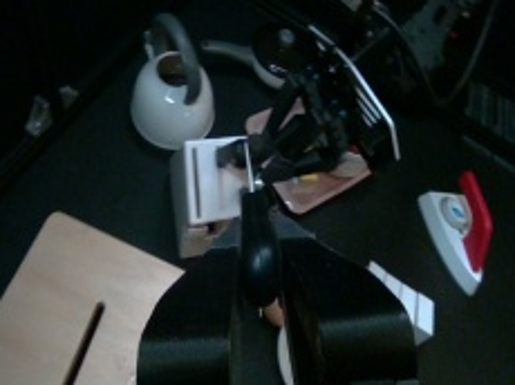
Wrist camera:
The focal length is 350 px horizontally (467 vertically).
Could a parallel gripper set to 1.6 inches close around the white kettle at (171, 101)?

no

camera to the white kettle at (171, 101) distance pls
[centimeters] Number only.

48.0

